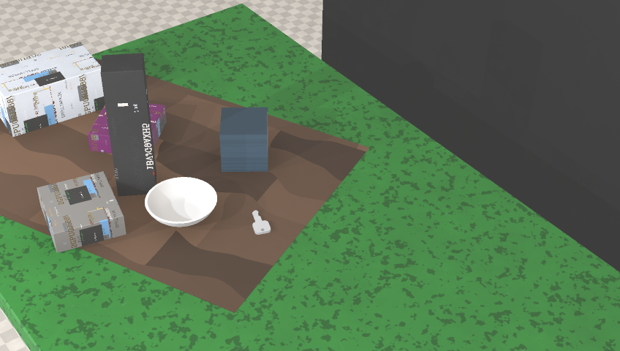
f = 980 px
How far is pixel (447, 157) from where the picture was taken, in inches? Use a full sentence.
The photo places pixel (447, 157) at a depth of 47 in.

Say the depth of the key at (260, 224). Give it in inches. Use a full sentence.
In this image, the depth of the key at (260, 224) is roughly 43 in.

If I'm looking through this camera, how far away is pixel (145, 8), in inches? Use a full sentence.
The distance from the camera to pixel (145, 8) is 124 in.

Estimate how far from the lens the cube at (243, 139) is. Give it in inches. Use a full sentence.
The distance between the lens and the cube at (243, 139) is 45 in.

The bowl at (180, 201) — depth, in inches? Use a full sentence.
In camera coordinates, the bowl at (180, 201) has a depth of 44 in.

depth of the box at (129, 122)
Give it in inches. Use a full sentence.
The box at (129, 122) lies at roughly 42 in from the camera.

